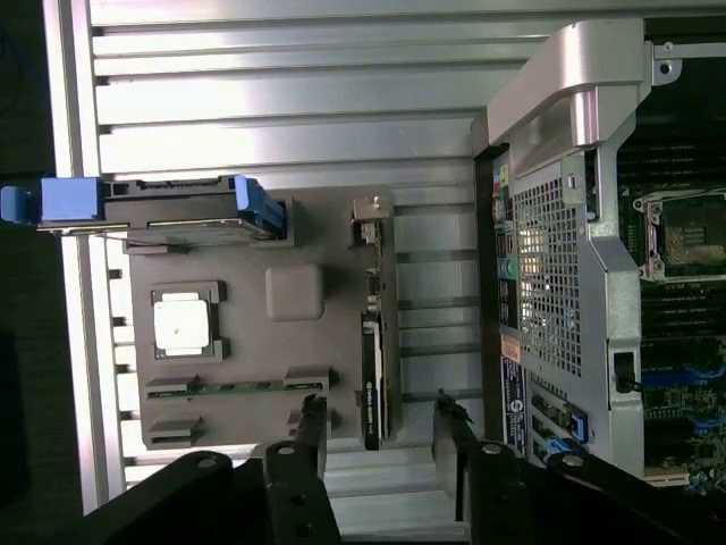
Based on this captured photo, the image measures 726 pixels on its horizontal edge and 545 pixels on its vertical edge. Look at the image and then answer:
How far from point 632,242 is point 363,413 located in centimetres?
25.8

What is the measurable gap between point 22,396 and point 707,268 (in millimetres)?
1568

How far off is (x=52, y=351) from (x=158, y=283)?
3.773ft

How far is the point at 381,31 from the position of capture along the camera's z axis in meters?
0.370

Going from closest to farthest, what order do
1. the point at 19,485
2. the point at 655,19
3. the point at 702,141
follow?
the point at 655,19
the point at 702,141
the point at 19,485

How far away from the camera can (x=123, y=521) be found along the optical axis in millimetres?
77

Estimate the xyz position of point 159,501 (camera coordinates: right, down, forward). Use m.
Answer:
(-0.038, 0.042, 0.083)

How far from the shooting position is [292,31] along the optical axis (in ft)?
1.209

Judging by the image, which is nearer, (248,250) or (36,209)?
(36,209)

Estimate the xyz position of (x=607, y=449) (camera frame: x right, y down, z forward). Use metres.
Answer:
(0.120, 0.084, 0.217)

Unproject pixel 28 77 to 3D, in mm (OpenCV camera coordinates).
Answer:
(-916, -550, 1215)

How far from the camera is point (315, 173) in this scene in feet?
1.222

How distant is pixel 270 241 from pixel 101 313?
0.547ft

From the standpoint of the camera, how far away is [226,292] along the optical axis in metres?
0.366

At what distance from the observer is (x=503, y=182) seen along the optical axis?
33.9 centimetres

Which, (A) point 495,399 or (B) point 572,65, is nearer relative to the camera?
(B) point 572,65

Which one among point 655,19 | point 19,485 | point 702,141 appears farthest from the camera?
point 19,485

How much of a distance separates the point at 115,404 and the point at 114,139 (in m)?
0.224

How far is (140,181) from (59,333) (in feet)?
4.215

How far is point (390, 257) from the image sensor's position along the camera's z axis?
36.8 cm

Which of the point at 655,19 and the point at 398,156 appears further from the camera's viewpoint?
the point at 398,156

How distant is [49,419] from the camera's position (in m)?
1.251

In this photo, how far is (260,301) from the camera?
1.210 ft
